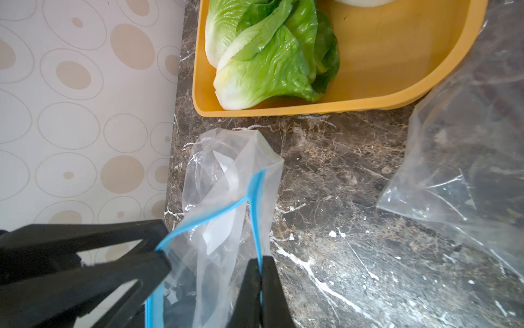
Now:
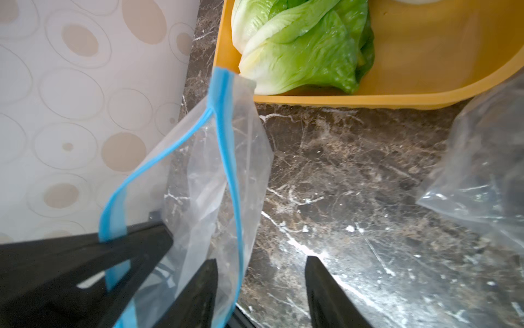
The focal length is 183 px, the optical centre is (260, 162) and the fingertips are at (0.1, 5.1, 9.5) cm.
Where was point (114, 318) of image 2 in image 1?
out of view
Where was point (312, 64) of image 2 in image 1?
[272, 78]
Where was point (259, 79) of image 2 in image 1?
[230, 95]
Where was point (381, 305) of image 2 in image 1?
[369, 311]
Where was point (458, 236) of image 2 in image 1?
[435, 234]
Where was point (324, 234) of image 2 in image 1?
[309, 241]
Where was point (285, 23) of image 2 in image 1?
[247, 40]
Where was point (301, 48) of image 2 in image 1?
[261, 64]
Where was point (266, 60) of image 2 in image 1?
[234, 77]
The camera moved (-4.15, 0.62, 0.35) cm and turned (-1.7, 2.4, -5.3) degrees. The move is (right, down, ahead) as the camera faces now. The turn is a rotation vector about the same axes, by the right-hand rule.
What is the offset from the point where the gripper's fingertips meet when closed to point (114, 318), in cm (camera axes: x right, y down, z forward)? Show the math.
Match in image 1: out of view, so can't triangulate
Estimated depth ≈ 10.3 cm
Right of the camera ≈ -8.3 cm
Down from the camera ≈ 8.2 cm
Offset = (right, down, depth) - fingertips = (-8.3, 8.2, 10.3) - (0.1, 5.1, 9.5) = (-8.4, 3.1, 0.8) cm
Would the fingertips close on that exact spot? no
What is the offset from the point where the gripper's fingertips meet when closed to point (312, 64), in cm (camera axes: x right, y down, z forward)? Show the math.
Match in image 1: (272, 78)
Lens distortion: small
Corrected for the turn = (272, 78) rotated by (1.7, -2.4, 5.3) degrees = (272, 73)
Parallax in x = 272 - 312 = -40 px
Pixels from centre = 272 - 260 = 12 px
Depth = (focal length * move right - pixels from centre * move ahead) / parallax = (183 * (-4.15) - 12 * 0.35) / (-40) = (-759.45 - 4.2) / (-40) = -763.65 / (-40) = 19.1 cm
Right of the camera ≈ 5.4 cm
Down from the camera ≈ -9.6 cm
Offset = (right, down, depth) - fingertips = (5.4, -9.6, 19.1) - (0.1, 5.1, 9.5) = (5.3, -14.7, 9.6) cm
Would the fingertips close on that exact spot? no
